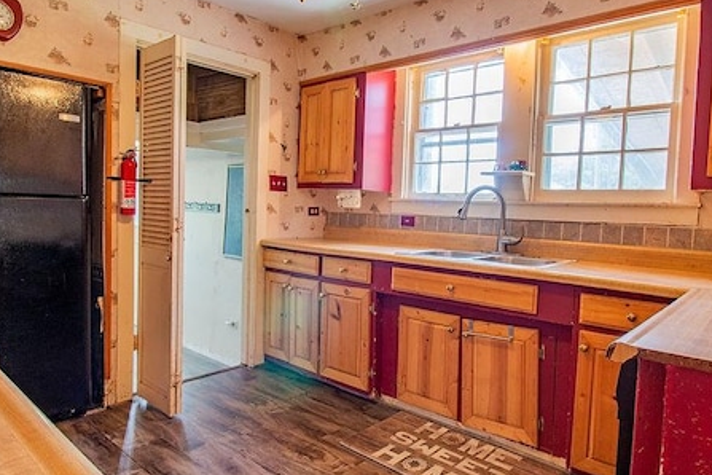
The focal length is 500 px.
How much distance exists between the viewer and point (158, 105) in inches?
107

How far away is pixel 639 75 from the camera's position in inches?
97.3

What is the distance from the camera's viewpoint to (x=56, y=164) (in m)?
2.55

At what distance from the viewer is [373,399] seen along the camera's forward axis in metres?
2.91

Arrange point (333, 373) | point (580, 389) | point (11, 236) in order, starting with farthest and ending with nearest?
1. point (333, 373)
2. point (11, 236)
3. point (580, 389)

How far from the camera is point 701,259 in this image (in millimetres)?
2196

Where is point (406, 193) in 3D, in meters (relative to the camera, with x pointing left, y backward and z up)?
(-0.35, -3.41, 0.30)

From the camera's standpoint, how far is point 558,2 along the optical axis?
8.13 feet

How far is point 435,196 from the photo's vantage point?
3261 mm

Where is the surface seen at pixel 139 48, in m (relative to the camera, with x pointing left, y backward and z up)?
(1.23, -2.94, 1.08)

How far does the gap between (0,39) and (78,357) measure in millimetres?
1589

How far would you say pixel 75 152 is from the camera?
2613 mm

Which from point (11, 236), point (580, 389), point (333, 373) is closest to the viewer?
point (580, 389)

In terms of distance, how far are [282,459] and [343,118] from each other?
6.97 ft

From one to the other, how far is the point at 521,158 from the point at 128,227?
2246mm

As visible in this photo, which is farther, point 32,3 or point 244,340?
point 244,340

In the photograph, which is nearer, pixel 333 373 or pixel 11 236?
pixel 11 236

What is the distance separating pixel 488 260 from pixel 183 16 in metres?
2.34

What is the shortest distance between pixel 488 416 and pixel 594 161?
143 cm

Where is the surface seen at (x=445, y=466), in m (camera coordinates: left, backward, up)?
(-0.40, -2.19, -1.01)

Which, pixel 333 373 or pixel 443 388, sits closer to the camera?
pixel 443 388

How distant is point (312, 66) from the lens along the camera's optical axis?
373cm

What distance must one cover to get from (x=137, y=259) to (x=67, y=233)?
0.41m
